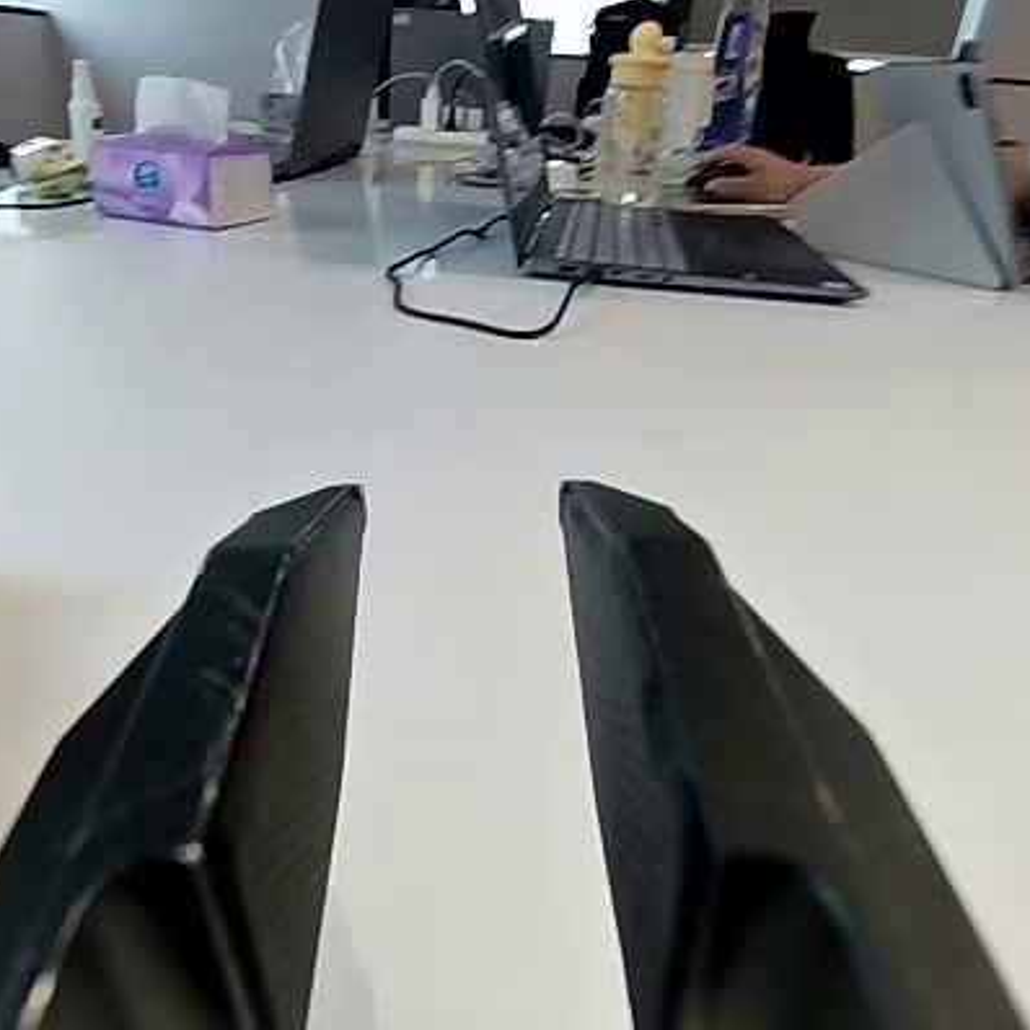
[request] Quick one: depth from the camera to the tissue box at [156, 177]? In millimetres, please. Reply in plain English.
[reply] The estimated depth of the tissue box at [156, 177] from the camera is 709 millimetres.
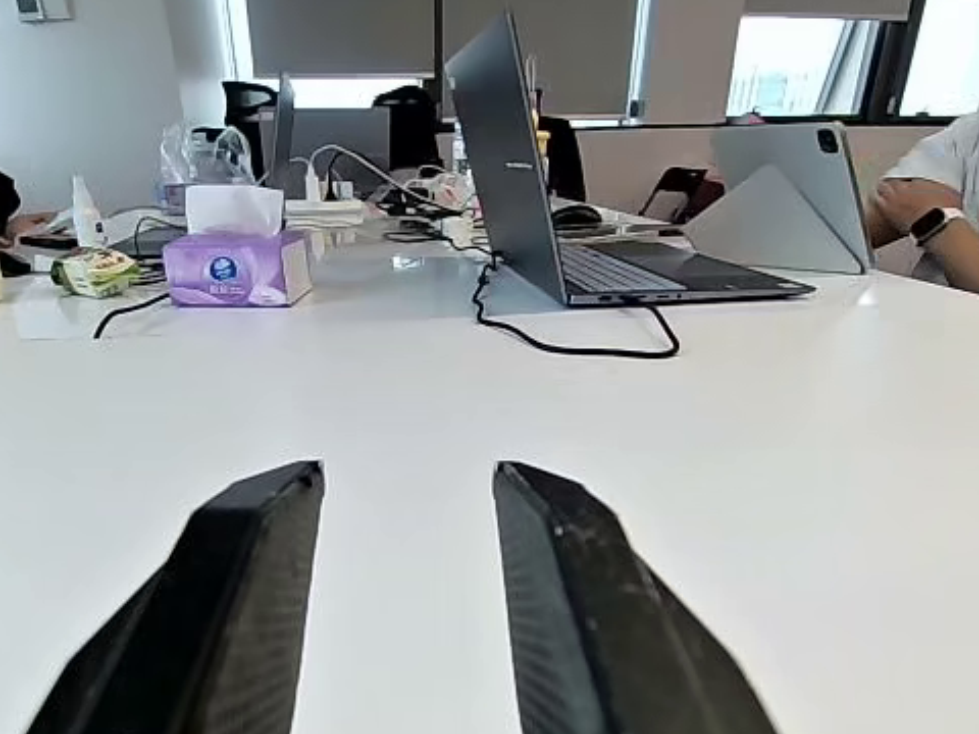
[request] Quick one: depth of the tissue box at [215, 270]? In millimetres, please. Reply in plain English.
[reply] The estimated depth of the tissue box at [215, 270] from the camera is 600 millimetres.
